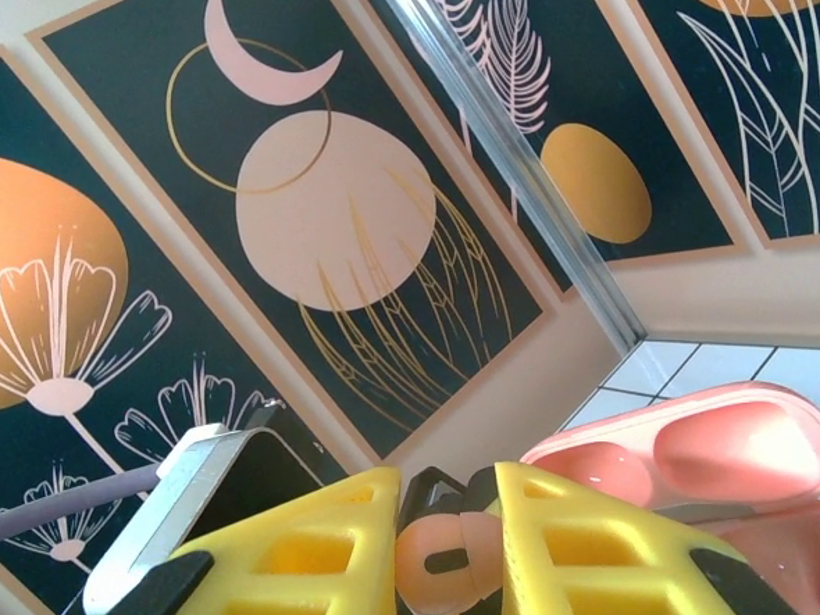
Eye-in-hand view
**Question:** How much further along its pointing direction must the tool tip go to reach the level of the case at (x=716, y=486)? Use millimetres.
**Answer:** approximately 6 millimetres

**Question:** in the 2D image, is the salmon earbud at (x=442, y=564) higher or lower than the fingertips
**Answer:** lower

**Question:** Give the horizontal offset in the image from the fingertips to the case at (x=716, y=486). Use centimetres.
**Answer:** right by 4.9 centimetres

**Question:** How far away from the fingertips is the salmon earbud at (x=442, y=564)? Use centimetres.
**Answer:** approximately 1.3 centimetres

